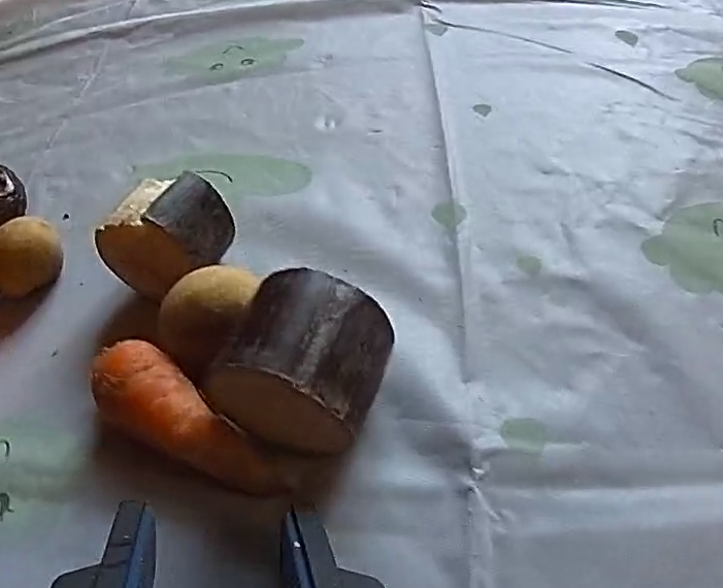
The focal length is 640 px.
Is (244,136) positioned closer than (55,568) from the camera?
No

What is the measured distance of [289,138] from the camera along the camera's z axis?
230 millimetres

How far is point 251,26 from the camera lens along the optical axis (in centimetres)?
30.2

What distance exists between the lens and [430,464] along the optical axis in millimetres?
137

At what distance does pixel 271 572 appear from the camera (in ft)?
0.40

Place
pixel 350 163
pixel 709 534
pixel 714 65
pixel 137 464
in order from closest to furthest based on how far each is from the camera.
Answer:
pixel 709 534 < pixel 137 464 < pixel 350 163 < pixel 714 65

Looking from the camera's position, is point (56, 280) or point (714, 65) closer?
point (56, 280)

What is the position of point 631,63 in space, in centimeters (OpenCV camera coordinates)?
(12.5, -10.2, 25.2)

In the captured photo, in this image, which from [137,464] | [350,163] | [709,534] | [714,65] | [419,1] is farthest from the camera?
[419,1]

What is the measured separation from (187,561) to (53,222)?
14.6 centimetres

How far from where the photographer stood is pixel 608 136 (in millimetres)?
217

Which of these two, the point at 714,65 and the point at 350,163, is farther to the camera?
the point at 714,65

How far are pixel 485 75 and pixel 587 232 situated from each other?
9.7 centimetres

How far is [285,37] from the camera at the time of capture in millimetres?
289

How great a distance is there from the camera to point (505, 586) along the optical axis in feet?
0.38

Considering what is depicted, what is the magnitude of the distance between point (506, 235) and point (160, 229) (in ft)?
0.33

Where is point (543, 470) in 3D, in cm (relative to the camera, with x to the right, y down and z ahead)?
(4.2, 3.8, 13.4)

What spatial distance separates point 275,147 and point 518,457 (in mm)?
144

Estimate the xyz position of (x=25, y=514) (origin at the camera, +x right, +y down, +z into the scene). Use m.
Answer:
(-0.081, 0.054, 0.132)

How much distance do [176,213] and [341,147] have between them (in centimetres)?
7.9

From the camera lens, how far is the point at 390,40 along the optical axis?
0.908ft

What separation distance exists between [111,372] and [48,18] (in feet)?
1.09

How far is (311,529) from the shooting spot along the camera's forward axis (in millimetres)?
105
